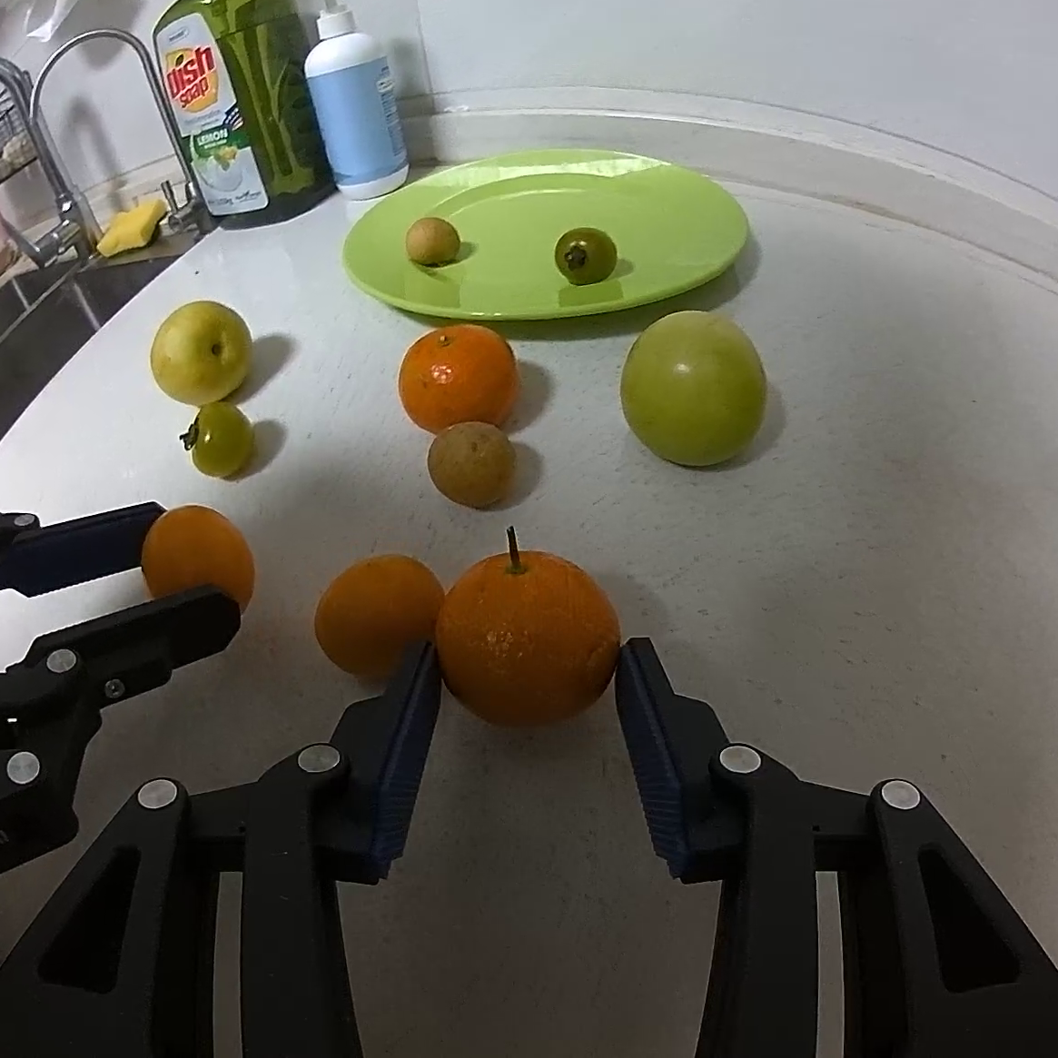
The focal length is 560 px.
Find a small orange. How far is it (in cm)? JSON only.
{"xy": [456, 375], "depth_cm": 17.8}
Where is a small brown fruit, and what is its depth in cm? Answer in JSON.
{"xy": [471, 457], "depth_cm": 16.5}
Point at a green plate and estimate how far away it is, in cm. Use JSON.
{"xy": [678, 227], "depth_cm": 27.1}
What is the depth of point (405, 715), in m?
0.092
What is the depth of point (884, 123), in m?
0.265
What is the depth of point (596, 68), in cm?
31.7
